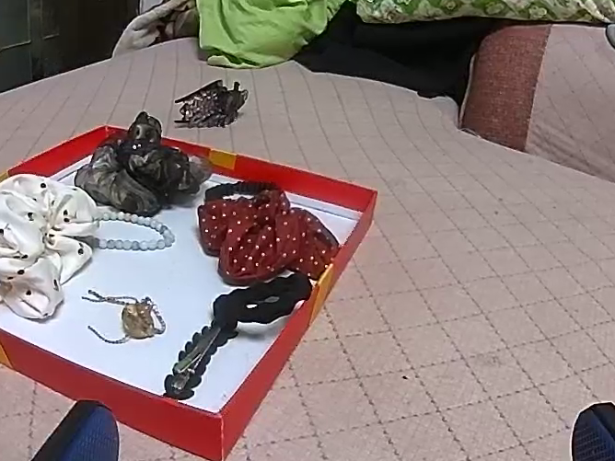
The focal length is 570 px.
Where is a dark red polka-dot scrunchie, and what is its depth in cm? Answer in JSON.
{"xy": [250, 225], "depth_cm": 34.5}
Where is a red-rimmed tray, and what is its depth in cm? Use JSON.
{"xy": [204, 429], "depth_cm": 22.5}
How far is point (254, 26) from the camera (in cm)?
77.3
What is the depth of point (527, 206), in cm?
53.2
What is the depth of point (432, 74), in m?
0.81
